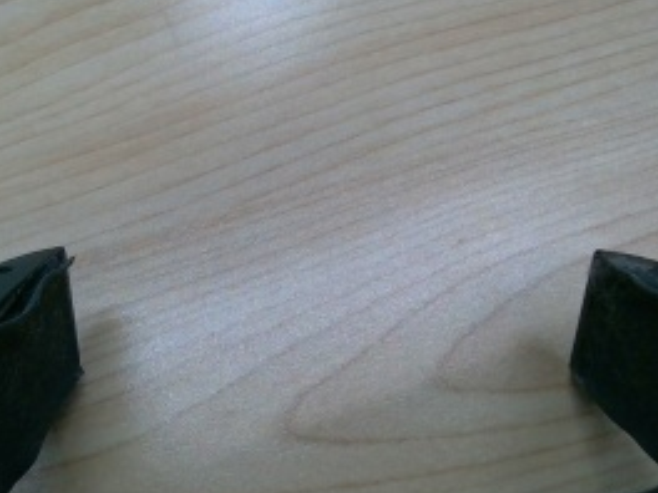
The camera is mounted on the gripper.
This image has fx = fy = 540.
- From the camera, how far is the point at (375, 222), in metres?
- 0.112 metres.
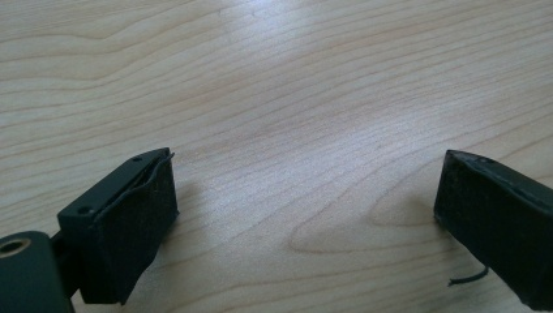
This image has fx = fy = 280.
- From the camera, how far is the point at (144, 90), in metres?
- 0.120 metres.
